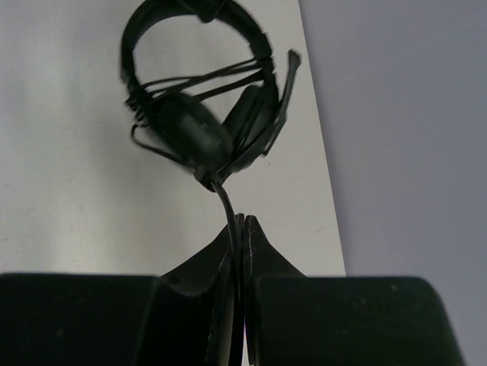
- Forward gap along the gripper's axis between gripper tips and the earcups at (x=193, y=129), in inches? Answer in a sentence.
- Projected onto the approach axis, the distance from the fingertips to the earcups at (x=193, y=129) comes to 5.0 in.
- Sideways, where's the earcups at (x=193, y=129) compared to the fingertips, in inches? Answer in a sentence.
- Compared with the fingertips, the earcups at (x=193, y=129) sits off to the side by 2.0 in left.
